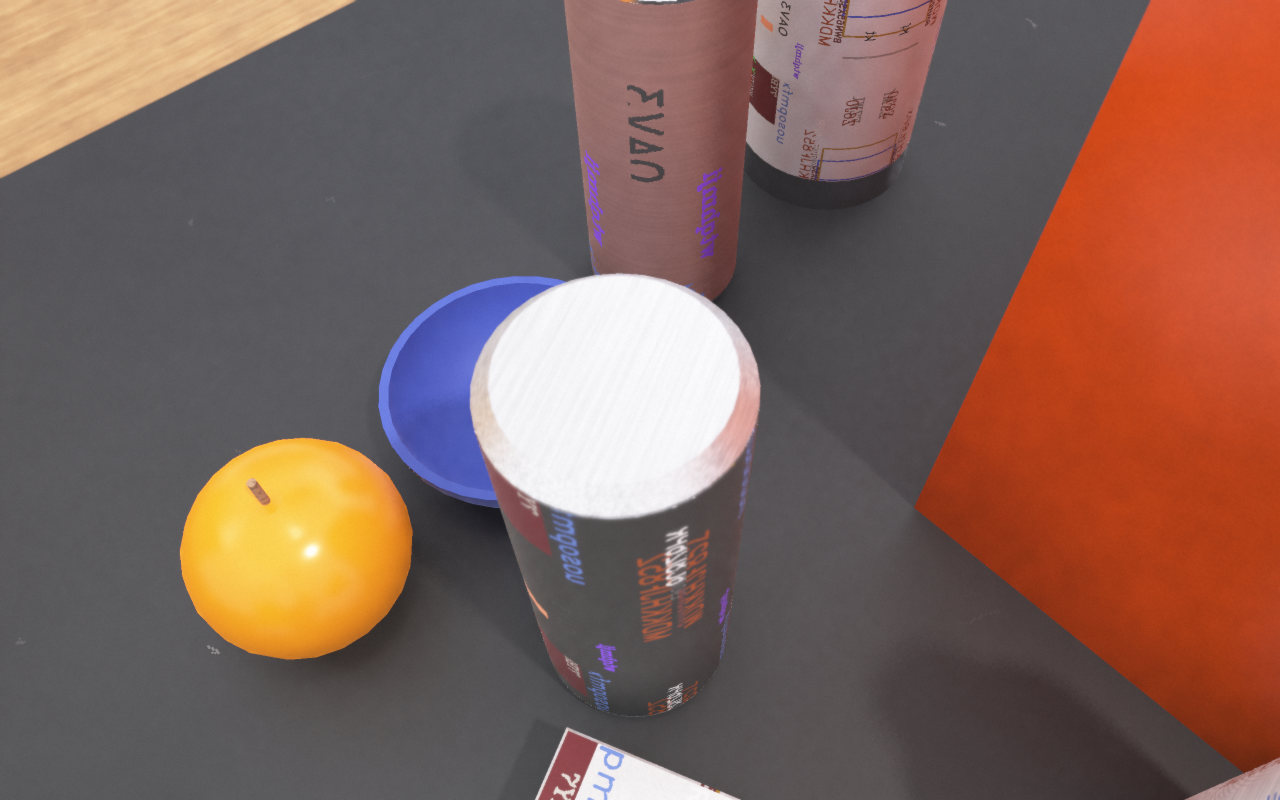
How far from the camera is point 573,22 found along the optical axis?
10.24 inches

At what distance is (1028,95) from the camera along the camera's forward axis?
407 millimetres

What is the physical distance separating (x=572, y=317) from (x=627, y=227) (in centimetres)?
13.5

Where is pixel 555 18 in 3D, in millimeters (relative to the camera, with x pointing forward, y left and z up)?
(444, 39, 174)

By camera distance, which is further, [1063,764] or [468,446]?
[468,446]

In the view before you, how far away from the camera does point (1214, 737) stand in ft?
0.857

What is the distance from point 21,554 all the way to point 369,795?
0.462 ft

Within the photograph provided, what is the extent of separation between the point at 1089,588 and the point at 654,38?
7.31 inches

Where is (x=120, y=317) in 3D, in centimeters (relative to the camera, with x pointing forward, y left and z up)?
(35.6, 19.0, 3.0)

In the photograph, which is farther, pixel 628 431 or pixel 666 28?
pixel 666 28

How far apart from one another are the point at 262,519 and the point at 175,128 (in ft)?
0.789

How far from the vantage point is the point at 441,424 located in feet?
1.050

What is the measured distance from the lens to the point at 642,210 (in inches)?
11.85

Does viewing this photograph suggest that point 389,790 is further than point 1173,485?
Yes

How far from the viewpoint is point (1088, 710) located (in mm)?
271

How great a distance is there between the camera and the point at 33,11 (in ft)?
5.271

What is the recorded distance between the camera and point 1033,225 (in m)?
0.368
